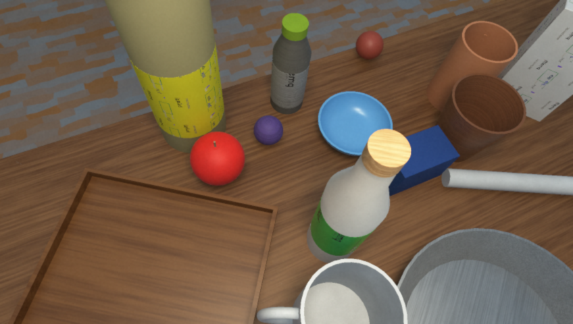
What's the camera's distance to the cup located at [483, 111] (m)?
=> 0.51
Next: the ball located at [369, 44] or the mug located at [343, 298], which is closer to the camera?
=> mug
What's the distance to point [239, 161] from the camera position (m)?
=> 0.45
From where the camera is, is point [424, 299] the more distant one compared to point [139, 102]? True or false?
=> false
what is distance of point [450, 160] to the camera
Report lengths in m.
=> 0.46
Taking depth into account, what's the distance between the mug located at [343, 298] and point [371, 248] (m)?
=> 0.07
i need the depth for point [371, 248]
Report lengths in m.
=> 0.46
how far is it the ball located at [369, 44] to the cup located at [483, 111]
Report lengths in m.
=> 0.19
